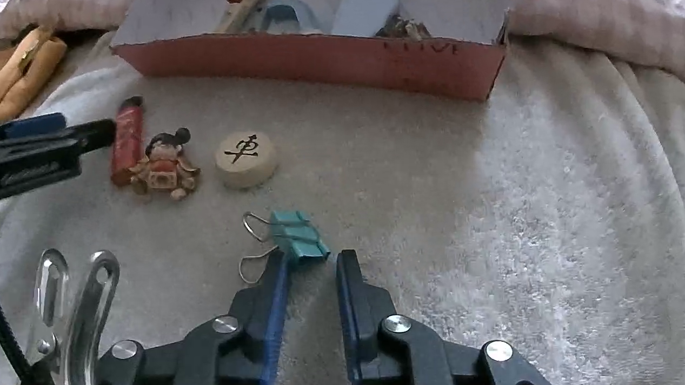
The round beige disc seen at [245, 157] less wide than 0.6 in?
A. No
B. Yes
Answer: A
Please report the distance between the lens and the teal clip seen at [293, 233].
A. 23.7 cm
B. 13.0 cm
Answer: B
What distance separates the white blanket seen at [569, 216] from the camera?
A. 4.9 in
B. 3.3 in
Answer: A
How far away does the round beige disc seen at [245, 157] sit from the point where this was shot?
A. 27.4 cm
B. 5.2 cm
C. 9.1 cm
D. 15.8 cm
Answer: D
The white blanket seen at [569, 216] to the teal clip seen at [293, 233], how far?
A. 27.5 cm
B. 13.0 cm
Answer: B
